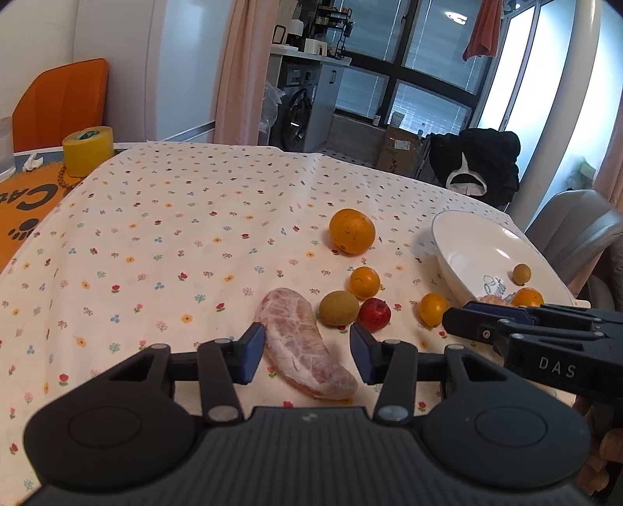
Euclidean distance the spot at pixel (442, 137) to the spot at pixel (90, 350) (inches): 52
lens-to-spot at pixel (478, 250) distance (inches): 12
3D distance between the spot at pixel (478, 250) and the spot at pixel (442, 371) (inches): 11
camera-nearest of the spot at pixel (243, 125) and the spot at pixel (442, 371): spot at pixel (442, 371)
